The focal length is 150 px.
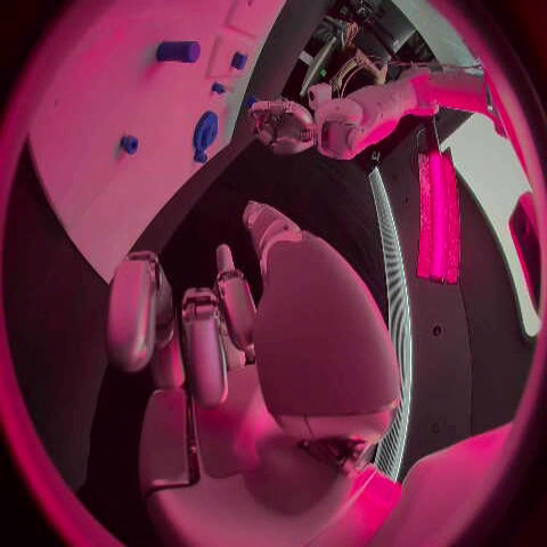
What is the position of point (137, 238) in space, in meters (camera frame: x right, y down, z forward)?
(-0.207, -0.043, 0.187)

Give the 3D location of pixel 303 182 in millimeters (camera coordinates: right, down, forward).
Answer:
(311, -649, 1277)

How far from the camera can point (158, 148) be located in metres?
0.143

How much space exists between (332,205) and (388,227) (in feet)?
3.621

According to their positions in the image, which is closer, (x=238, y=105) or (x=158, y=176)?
(x=158, y=176)

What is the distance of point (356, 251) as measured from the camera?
53.74 inches

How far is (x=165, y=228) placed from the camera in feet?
0.931

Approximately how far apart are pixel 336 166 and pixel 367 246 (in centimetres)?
98.8

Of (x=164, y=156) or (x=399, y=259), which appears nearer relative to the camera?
(x=164, y=156)

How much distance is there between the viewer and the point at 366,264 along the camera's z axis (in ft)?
4.548

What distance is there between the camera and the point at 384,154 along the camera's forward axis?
2.325 metres

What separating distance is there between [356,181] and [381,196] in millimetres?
577

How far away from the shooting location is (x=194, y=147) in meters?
0.222

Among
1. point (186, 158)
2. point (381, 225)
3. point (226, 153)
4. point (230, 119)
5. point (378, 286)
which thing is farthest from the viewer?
point (381, 225)

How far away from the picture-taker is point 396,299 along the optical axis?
1295 mm

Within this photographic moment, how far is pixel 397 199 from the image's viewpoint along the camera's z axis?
178.7 centimetres

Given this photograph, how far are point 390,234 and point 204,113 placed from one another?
2.301 meters

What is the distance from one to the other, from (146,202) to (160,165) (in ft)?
0.154

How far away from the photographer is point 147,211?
0.611ft

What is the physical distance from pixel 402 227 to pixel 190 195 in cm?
234.6

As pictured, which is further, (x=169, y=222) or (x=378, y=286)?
(x=378, y=286)

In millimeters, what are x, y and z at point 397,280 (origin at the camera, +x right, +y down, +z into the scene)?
(1423, 72, 1361)

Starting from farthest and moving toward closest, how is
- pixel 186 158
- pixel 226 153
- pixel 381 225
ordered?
pixel 381 225, pixel 226 153, pixel 186 158
